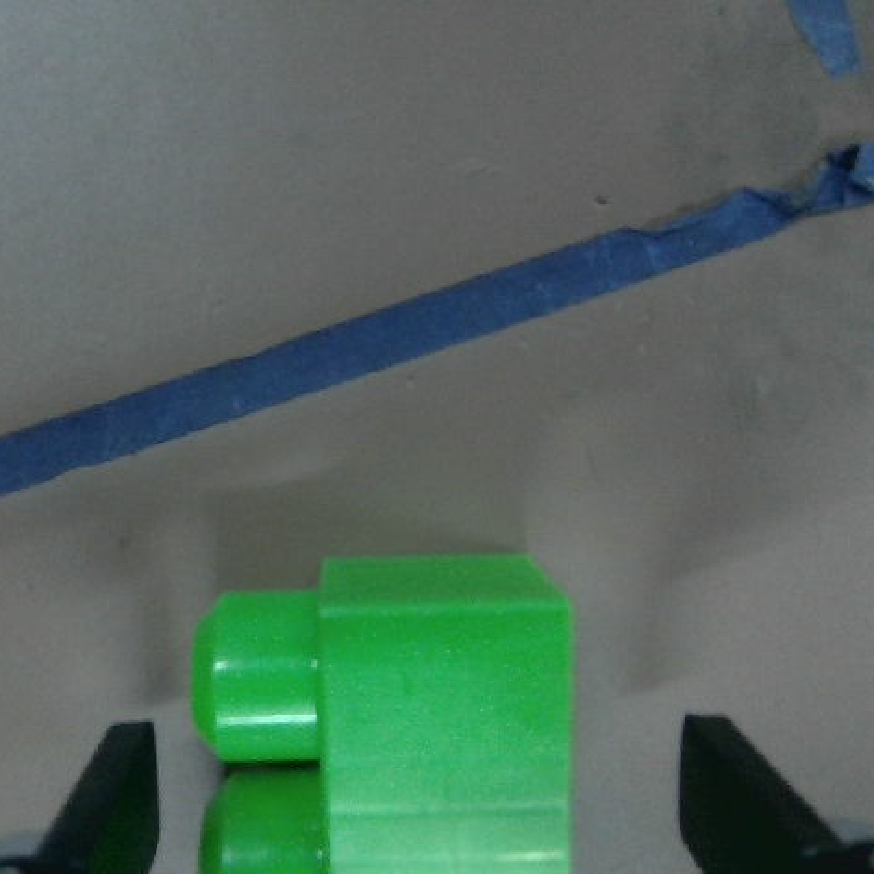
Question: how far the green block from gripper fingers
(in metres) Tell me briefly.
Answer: It measures 0.040 metres.

